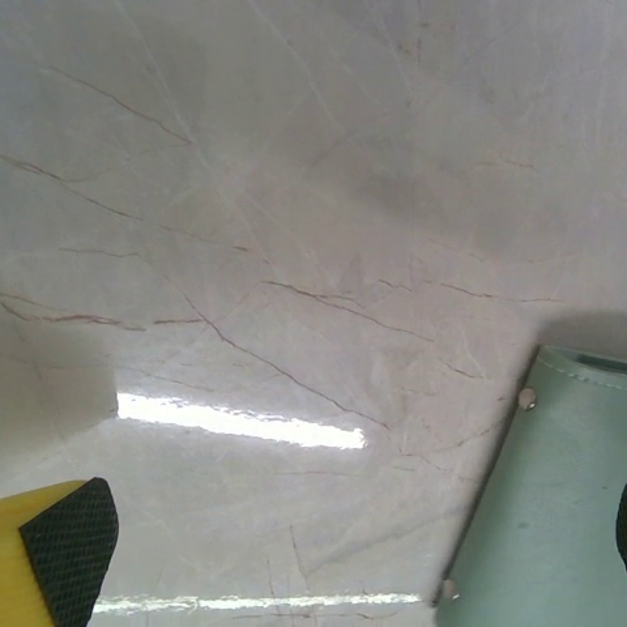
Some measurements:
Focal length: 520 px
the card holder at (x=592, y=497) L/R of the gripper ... Right
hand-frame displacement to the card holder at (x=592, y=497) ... 7.0 cm right; 4.7 cm down; 4.9 cm forward
